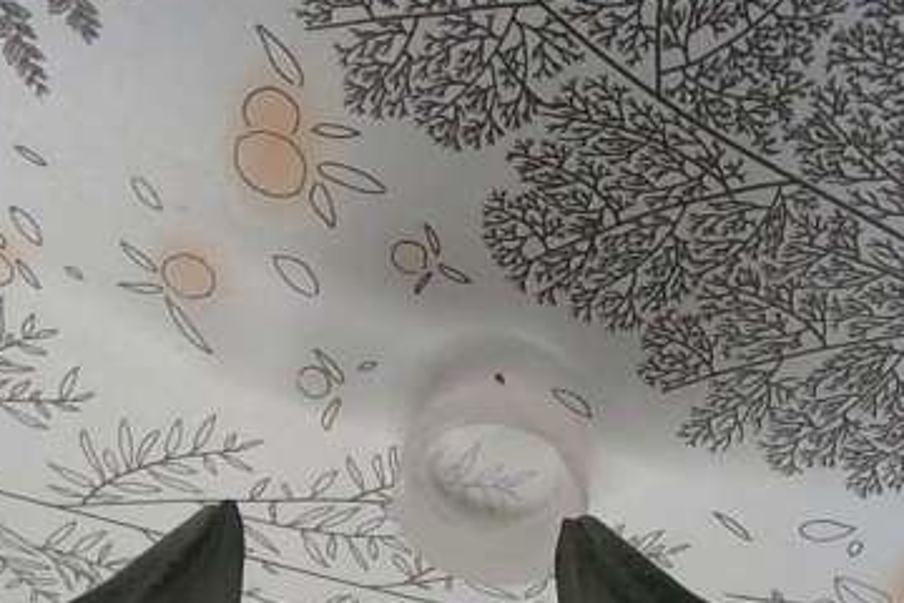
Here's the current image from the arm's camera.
What's the distance from the claw tips to the loose white cap @ (493, 471)? Round it. Don't use digits.
=> Three centimetres.
